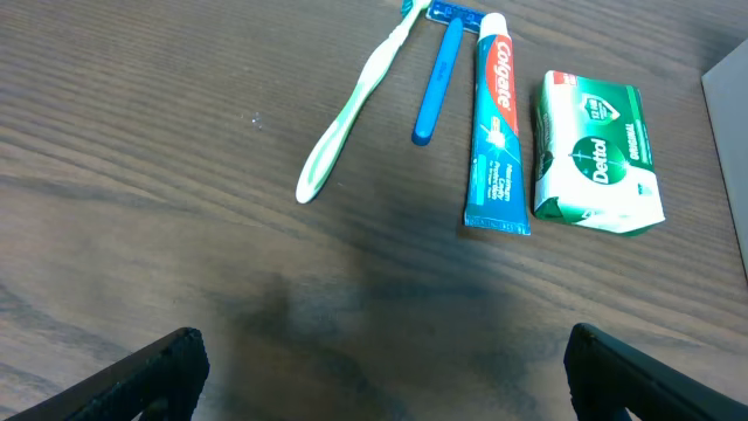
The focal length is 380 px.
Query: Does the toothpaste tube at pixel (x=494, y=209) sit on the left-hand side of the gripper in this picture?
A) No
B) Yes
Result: A) No
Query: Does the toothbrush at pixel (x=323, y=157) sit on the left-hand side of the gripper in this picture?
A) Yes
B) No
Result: A) Yes
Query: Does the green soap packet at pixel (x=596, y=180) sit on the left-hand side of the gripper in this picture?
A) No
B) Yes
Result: A) No
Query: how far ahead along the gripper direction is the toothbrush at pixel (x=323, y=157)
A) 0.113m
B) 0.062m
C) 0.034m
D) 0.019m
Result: A) 0.113m
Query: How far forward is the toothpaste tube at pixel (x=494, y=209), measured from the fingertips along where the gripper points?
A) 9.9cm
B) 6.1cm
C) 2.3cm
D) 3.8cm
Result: A) 9.9cm
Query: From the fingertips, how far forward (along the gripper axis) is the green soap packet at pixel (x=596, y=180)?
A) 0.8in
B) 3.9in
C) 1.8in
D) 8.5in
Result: B) 3.9in
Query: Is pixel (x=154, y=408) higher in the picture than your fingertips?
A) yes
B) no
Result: B) no
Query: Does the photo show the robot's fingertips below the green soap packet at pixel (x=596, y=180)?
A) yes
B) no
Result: A) yes
